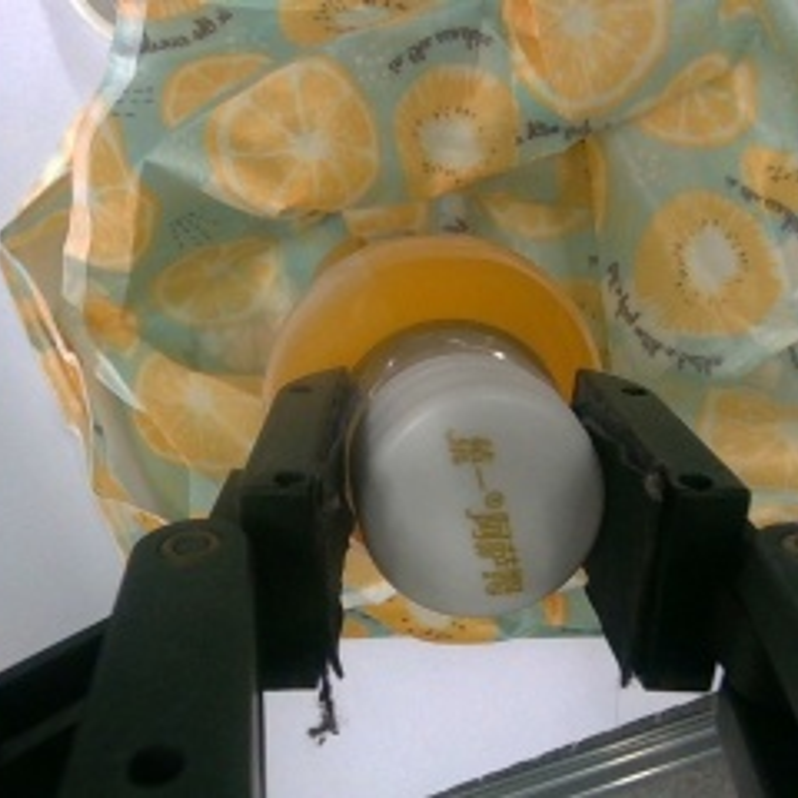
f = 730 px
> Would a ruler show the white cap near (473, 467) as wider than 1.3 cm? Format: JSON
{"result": true}
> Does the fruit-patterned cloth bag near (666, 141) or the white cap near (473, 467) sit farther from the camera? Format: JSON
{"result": "fruit-patterned cloth bag"}
